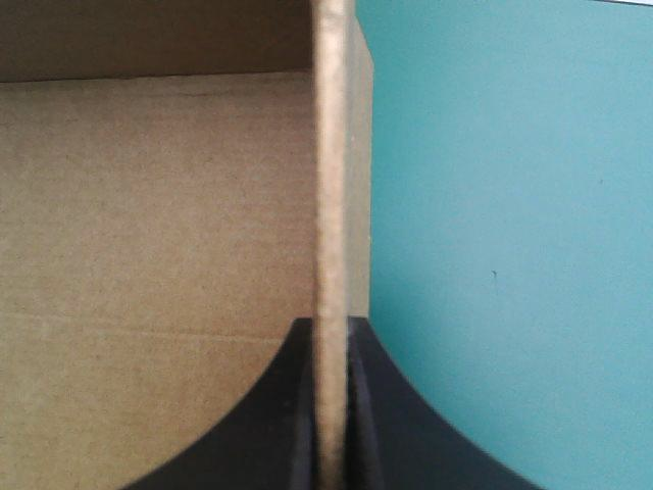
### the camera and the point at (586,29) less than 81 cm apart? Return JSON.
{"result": true}

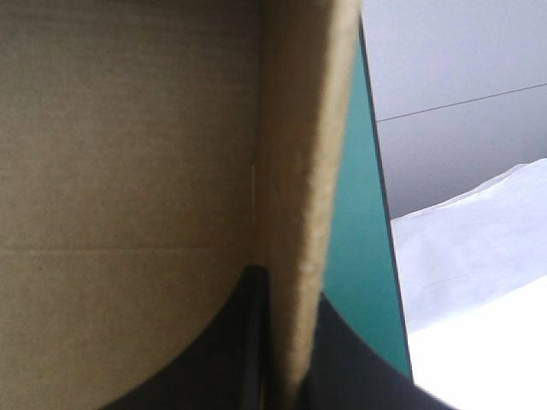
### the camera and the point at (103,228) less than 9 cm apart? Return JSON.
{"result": false}

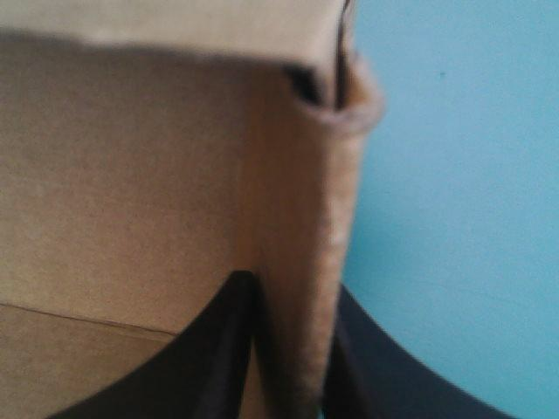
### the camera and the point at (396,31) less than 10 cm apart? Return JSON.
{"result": false}

